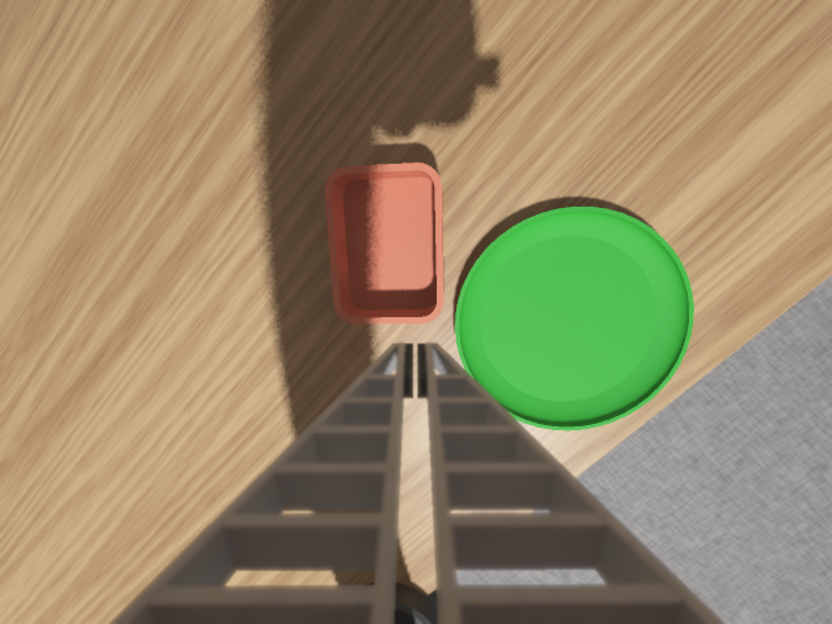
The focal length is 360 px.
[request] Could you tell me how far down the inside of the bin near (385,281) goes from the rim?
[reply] roughly 26 millimetres
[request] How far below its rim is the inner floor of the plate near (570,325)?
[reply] roughly 9 millimetres
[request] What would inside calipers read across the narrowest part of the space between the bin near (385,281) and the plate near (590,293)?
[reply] roughly 10 millimetres
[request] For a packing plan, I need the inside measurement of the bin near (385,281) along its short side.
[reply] roughly 63 millimetres
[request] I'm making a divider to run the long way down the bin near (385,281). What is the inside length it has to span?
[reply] roughly 89 millimetres
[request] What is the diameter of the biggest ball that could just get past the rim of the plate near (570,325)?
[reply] roughly 148 millimetres
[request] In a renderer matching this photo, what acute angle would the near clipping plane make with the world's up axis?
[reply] roughly 77 degrees
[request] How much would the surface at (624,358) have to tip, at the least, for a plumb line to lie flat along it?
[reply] roughly 90 degrees
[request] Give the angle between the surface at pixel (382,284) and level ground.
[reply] roughly 0 degrees
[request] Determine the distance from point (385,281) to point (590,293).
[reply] roughly 141 millimetres
